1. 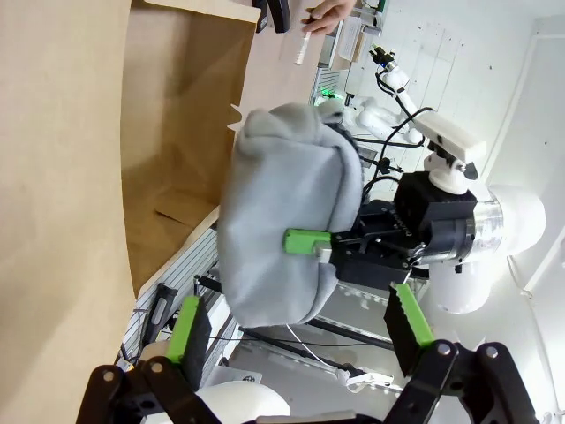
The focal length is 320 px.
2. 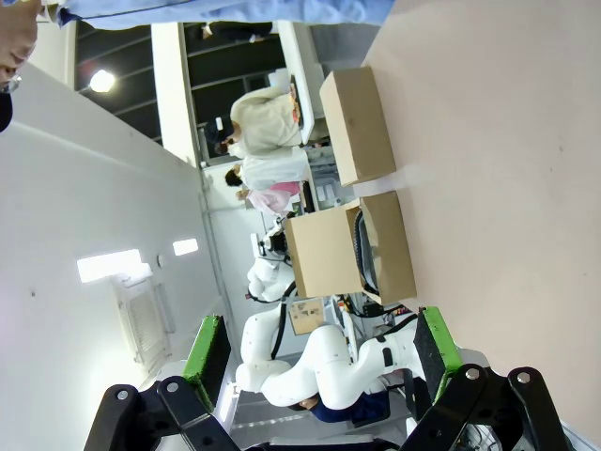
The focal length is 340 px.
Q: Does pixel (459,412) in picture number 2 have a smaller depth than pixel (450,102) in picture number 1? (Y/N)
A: Y.
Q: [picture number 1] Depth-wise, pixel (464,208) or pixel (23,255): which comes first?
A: Pixel (23,255).
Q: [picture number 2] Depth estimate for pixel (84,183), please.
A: Around 231.8cm.
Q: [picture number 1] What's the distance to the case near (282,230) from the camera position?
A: Around 27.4cm.
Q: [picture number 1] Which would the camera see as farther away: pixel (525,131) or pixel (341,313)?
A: Pixel (341,313).
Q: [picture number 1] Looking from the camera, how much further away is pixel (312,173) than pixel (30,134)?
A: Around 15.4cm.
